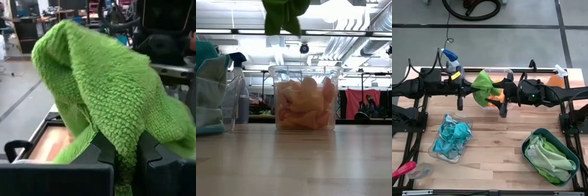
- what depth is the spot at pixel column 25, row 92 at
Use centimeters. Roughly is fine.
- 315 centimeters.
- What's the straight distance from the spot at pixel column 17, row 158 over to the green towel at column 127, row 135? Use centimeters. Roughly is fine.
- 60 centimeters.
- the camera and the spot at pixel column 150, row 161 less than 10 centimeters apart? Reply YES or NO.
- YES.
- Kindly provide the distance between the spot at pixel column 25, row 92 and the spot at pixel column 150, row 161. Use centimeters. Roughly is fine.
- 335 centimeters.
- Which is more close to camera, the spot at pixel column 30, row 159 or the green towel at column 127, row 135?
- The green towel at column 127, row 135.
